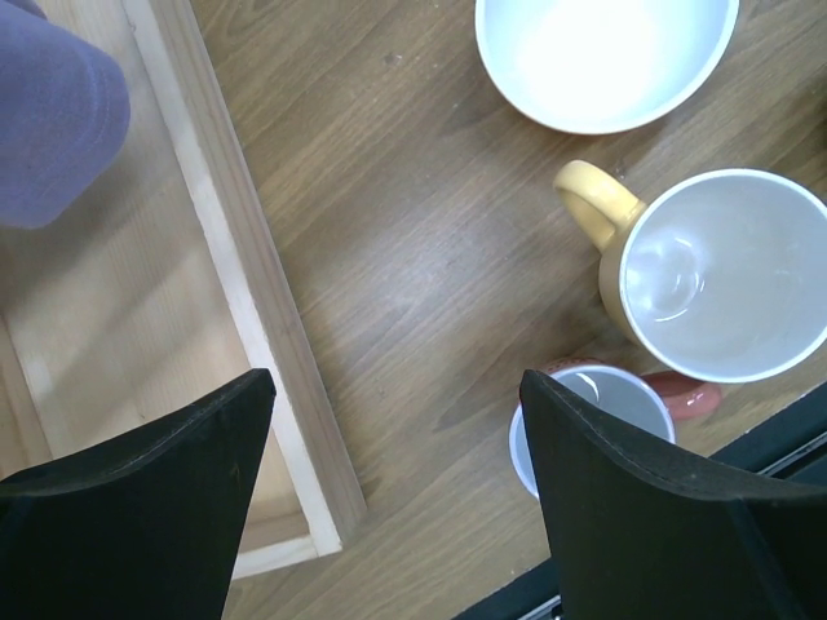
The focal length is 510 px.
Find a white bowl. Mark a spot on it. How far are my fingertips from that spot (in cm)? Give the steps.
Where the fingertips would meet: pixel (395, 380), depth ≈ 14.9 cm
White bowl: pixel (582, 65), depth ≈ 27.8 cm
Forward = object depth - fingertip depth = 27.8 - 14.9 = 12.9 cm
Right of the fingertips ≈ 9.8 cm
Down from the fingertips ≈ -15.8 cm
Straight-line distance = √(forward² + right² + down²) = √(12.9² + 9.8² + (-15.8)²) = 22.6 cm
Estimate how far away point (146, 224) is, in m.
0.346
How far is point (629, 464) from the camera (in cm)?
7.8
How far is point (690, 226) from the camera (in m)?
0.262
